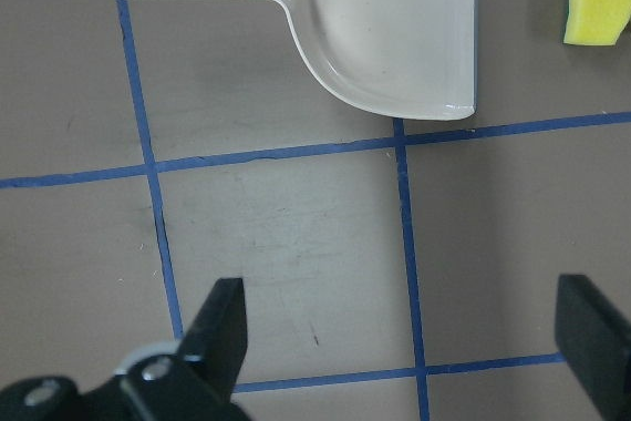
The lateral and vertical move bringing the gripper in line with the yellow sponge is 18.5 centimetres to the right and 10.6 centimetres up.
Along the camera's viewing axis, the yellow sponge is 44.1 centimetres out.
